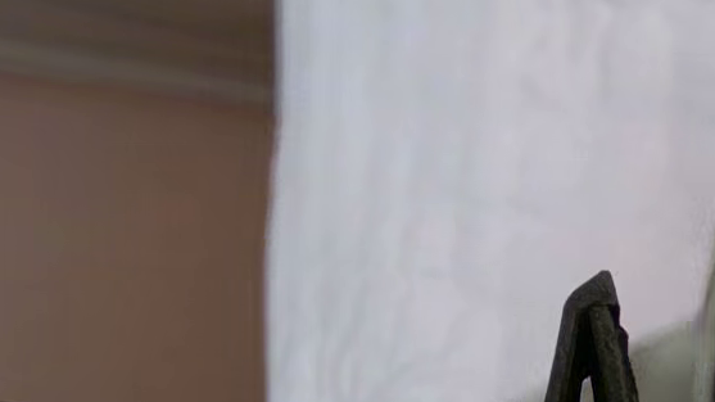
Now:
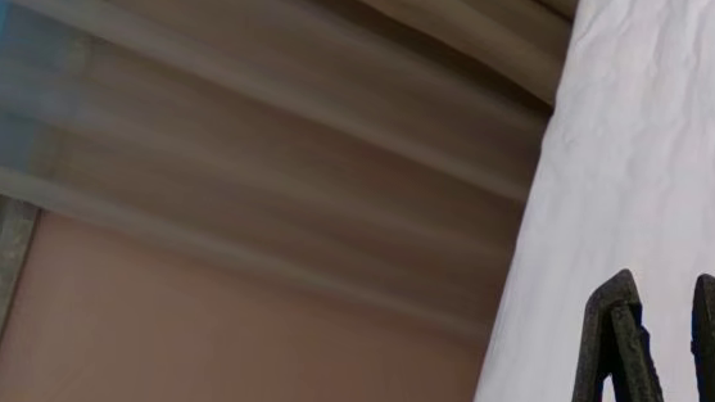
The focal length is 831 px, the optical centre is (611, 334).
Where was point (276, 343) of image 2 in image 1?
[41, 159]
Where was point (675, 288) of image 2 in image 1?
out of view
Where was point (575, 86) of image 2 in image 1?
out of view
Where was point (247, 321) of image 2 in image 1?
out of view
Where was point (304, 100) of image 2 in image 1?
out of view
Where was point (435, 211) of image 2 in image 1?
out of view
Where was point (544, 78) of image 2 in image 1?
out of view
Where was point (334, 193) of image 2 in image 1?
out of view
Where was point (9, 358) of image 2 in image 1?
out of view
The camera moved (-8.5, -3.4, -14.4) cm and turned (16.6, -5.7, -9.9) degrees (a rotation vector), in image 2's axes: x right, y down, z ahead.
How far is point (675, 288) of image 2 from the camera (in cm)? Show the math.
In image 1: out of view, so can't triangulate
Depth by eye ≈ 77.9 cm
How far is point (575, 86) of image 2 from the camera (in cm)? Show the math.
In image 1: out of view, so can't triangulate
Depth by eye ≈ 97.2 cm
